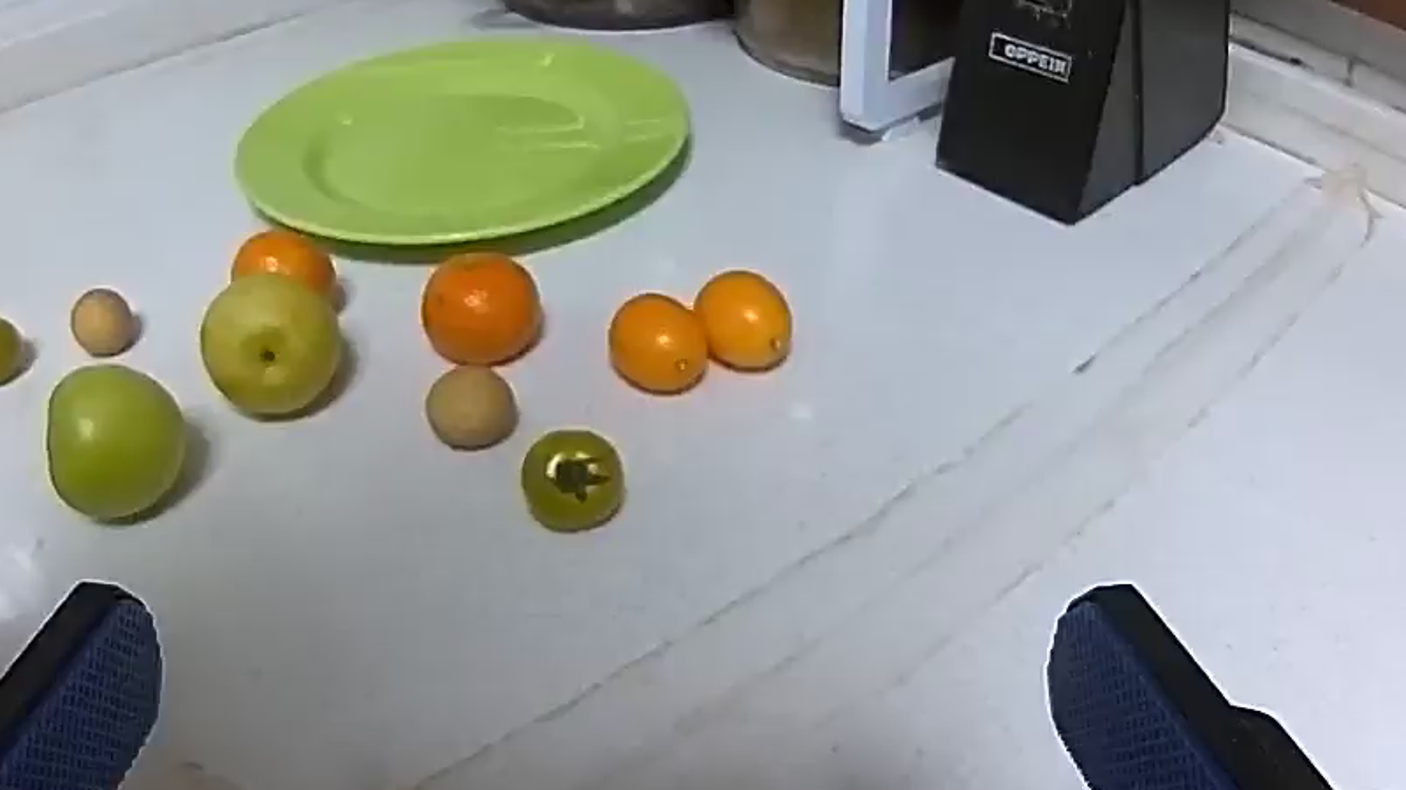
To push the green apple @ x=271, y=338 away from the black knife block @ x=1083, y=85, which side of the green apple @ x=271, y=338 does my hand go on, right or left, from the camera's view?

Right.

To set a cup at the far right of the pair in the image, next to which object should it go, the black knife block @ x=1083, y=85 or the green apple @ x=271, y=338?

The black knife block.

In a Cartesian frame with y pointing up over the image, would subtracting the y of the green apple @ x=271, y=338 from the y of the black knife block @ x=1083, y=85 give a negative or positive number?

Positive.

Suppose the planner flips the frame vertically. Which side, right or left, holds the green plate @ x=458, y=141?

Left.

